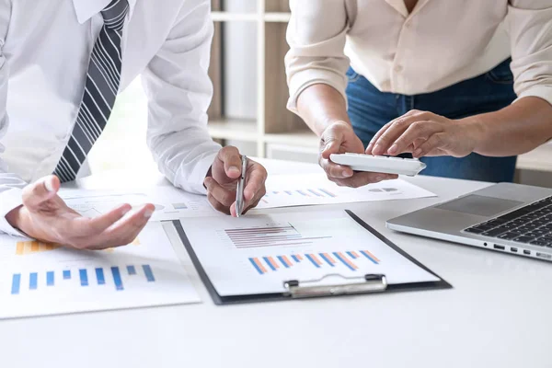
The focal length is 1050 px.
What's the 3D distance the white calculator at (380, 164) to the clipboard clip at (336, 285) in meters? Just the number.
0.27
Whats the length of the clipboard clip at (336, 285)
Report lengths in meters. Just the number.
0.11
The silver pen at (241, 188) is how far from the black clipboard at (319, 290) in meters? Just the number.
0.30
